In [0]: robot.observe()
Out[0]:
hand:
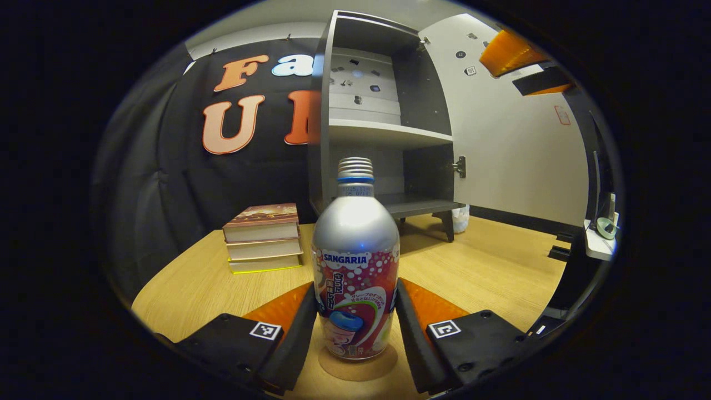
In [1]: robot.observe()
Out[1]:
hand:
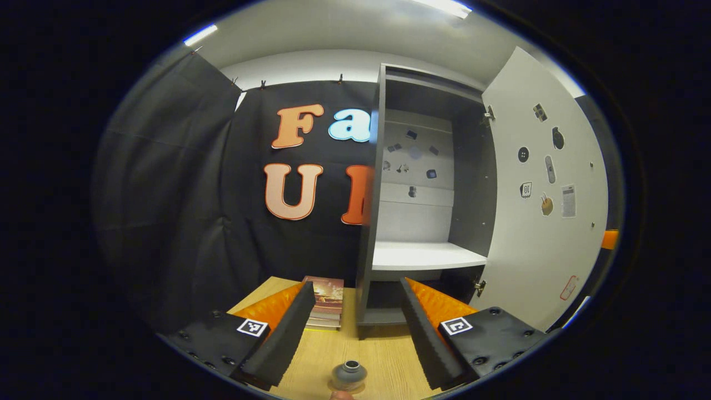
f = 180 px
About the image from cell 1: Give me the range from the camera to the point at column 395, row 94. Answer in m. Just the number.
0.512

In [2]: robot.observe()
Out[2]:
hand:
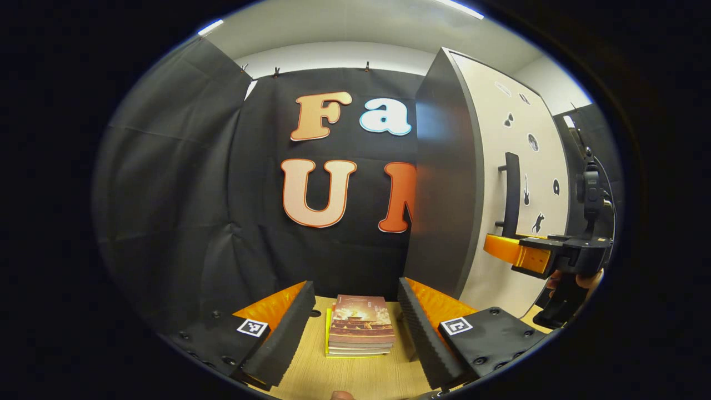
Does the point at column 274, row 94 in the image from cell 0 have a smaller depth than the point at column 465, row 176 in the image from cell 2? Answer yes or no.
No

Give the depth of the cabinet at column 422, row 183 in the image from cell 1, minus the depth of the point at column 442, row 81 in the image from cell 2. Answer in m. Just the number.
0.378

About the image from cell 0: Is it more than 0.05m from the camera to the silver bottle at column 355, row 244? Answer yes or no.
Yes

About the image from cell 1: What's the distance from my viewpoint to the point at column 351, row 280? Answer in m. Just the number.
0.852

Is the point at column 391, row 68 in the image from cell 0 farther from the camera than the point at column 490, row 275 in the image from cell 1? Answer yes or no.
Yes

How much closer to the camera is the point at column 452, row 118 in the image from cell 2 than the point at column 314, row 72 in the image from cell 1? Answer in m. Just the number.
0.560

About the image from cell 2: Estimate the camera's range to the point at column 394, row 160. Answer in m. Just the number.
0.691

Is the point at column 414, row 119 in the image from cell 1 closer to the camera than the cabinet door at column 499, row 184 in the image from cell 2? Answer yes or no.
No

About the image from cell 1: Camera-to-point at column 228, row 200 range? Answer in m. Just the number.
0.812

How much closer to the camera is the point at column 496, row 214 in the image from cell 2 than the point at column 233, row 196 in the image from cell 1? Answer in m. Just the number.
0.611

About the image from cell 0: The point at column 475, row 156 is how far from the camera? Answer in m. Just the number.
0.359

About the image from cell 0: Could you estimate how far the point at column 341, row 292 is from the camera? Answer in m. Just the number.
0.097

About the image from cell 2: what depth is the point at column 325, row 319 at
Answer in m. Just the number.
0.533

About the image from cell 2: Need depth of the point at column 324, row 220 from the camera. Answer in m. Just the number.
0.707

